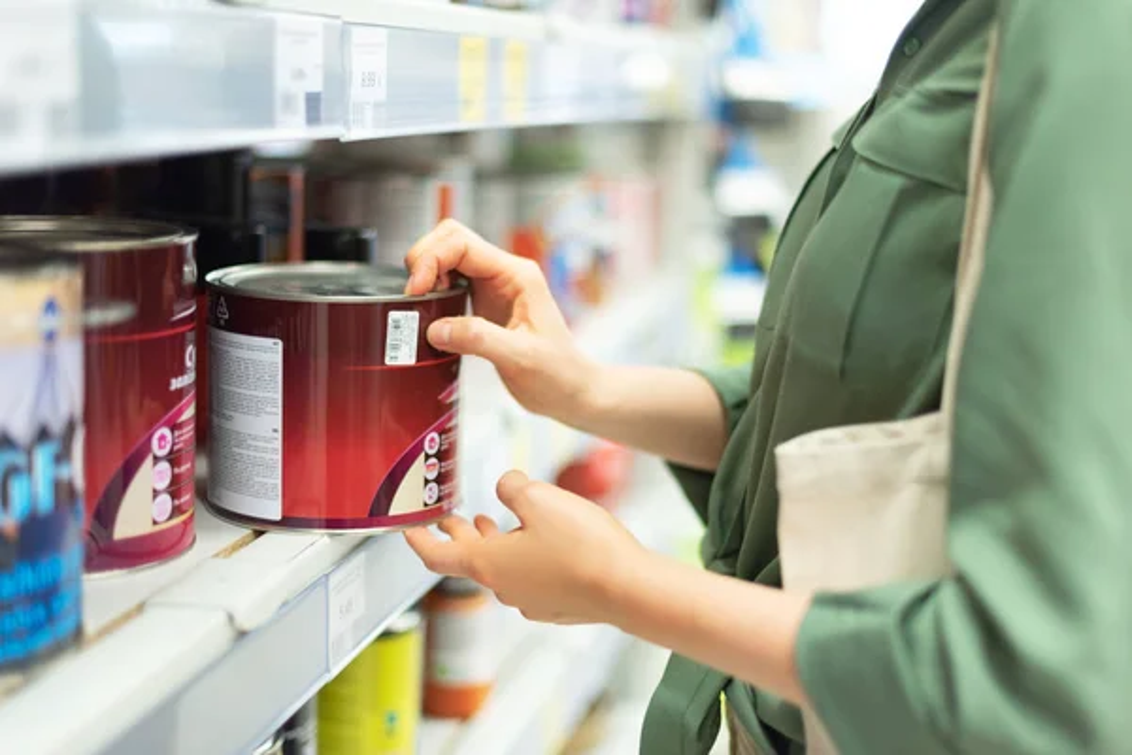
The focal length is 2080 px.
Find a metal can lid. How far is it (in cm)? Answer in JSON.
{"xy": [321, 282], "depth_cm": 137.6}
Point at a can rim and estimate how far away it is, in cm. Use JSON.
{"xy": [263, 268], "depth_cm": 136.5}
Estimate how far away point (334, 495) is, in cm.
127.2
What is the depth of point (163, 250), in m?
1.158
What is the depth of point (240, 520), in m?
1.276
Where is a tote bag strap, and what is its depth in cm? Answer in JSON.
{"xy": [972, 227], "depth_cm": 115.9}
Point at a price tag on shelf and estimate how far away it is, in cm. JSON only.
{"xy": [346, 606], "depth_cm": 129.4}
